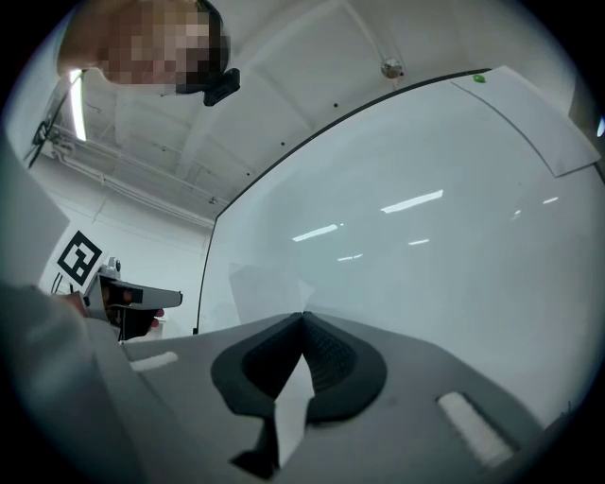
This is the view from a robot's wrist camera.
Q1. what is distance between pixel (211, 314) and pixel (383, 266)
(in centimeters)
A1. 54.7 cm.

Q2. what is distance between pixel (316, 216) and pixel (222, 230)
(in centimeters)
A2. 48.8 cm.

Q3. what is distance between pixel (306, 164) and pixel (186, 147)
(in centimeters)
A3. 321.4 cm.

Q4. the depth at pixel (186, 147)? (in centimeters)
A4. 200.1 cm.

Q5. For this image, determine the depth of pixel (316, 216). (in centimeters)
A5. 24.6 cm.

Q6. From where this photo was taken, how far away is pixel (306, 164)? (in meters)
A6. 0.316 m.

